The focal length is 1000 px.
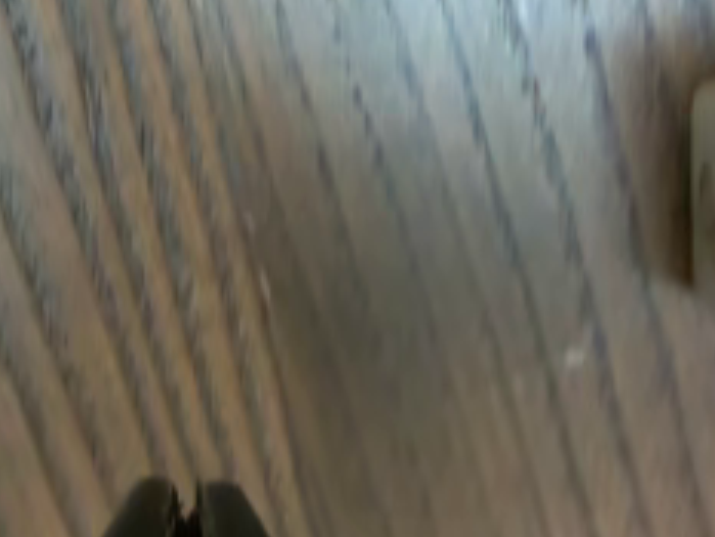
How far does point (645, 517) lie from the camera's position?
155 mm

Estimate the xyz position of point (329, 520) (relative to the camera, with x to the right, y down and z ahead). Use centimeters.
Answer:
(-0.5, 3.5, 14.7)

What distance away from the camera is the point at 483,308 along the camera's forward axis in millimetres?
136

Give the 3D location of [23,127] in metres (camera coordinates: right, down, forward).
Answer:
(-0.040, -0.017, 0.115)

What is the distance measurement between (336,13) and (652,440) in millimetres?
76

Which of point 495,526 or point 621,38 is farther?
point 495,526

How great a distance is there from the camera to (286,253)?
0.420ft

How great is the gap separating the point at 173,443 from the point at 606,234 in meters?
0.06

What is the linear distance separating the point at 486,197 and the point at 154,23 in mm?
47

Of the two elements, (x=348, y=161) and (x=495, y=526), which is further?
(x=495, y=526)

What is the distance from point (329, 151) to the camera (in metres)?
0.12

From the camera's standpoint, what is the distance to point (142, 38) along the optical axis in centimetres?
11.3

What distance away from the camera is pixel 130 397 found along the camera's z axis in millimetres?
133

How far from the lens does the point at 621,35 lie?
12.3cm

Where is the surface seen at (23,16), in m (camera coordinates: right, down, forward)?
(-0.039, -0.029, 0.110)

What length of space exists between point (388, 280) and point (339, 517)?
0.04 metres

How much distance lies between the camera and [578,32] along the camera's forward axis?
122mm

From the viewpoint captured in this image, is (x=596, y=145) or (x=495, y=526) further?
(x=495, y=526)

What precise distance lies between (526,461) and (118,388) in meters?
0.06

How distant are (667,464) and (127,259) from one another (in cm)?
8.1

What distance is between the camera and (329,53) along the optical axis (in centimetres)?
11.8
